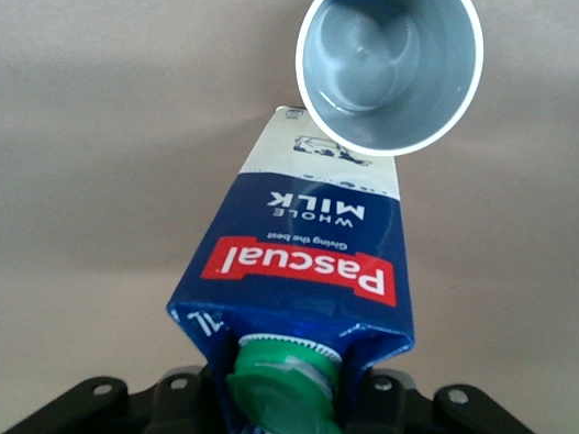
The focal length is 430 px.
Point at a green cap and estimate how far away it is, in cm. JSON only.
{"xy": [282, 382], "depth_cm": 10.3}
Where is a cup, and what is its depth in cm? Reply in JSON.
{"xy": [390, 45], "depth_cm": 26.1}
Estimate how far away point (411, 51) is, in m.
0.257
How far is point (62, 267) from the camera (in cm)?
32.2
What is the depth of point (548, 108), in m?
0.285
